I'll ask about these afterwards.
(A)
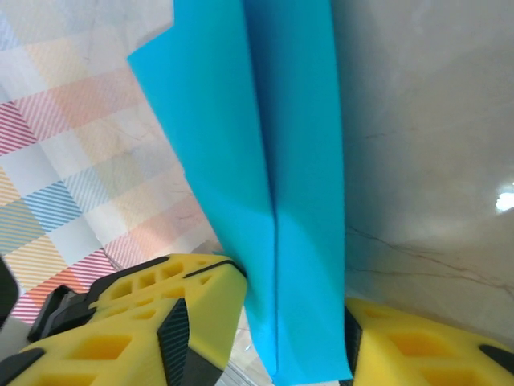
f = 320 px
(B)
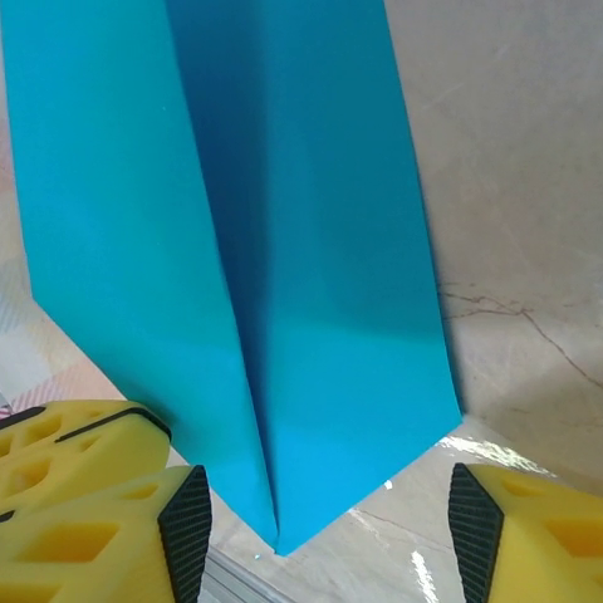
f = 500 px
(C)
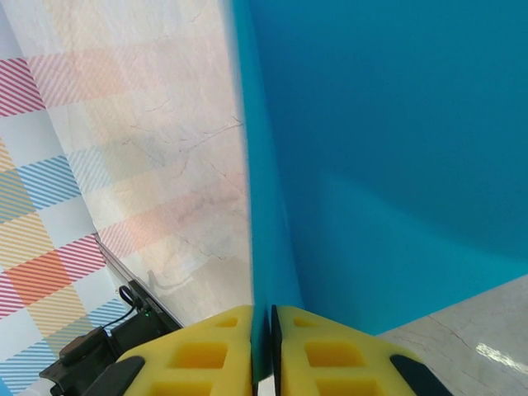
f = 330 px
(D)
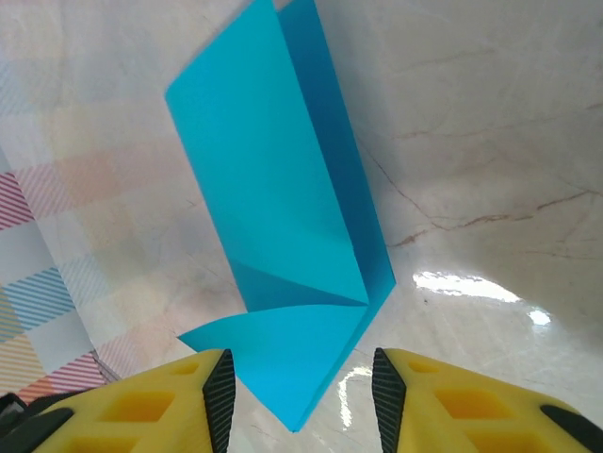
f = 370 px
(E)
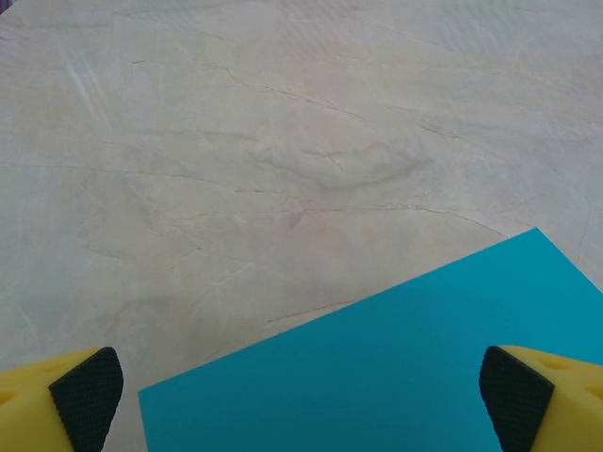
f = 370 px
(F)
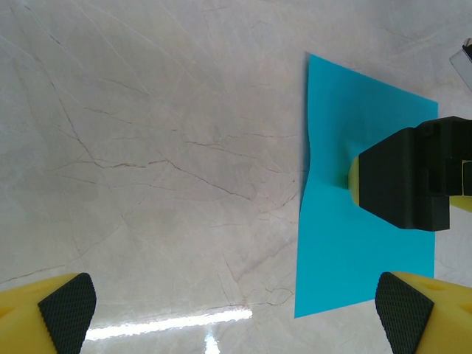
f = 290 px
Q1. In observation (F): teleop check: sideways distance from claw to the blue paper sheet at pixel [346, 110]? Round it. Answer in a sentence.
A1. It's 4 inches to the right.

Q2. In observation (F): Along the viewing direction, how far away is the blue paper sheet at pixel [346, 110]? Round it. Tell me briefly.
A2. About 9 inches from the camera.

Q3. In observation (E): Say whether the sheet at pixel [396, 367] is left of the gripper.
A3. No.

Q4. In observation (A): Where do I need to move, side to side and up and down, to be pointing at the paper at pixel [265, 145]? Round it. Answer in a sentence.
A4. Move 0 inches to the right and 2 inches up.

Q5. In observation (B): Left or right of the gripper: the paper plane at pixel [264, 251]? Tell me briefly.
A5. Left.

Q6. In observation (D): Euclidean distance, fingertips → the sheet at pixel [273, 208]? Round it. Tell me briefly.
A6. About 3 inches straight-line.

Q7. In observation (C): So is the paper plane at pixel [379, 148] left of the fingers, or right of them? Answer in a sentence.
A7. I'd say right.

